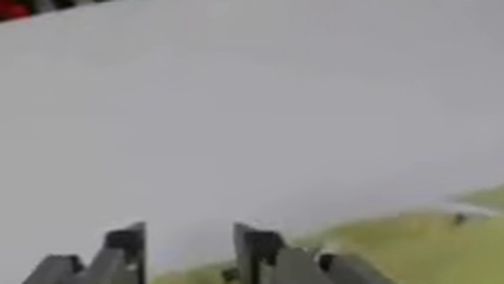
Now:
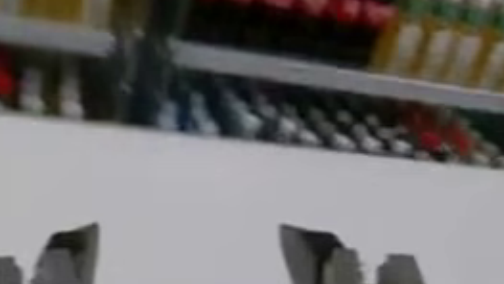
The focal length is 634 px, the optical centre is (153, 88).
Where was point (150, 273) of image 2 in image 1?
[294, 93]
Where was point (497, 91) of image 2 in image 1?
out of view
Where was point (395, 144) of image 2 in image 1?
out of view
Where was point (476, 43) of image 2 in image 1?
out of view
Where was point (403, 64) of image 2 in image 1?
out of view
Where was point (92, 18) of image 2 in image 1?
out of view
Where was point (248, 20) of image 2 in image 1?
out of view
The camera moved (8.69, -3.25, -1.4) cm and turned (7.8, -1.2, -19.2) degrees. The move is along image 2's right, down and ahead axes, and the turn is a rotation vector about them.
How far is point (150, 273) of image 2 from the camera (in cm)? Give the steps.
Match in image 1: (294, 93)
Lens distortion: small
With the camera's turn undone = (294, 93) rotated by (-7.8, 1.2, 19.2) degrees = (286, 228)
Shift in x = 286 - 150 = 136 px
Pixels from centre = 286 - 153 = 133 px
Depth = (focal length * move right - pixels from centre * move ahead) / shift = (634 * 8.69 - 133 * (-1.4)) / 136 = (5509.46 - (-186.2)) / 136 = 5695.66 / 136 = 41.9 cm
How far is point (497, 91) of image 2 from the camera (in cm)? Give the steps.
Match in image 1: out of view, so can't triangulate
Depth by eye ~ 131.1 cm
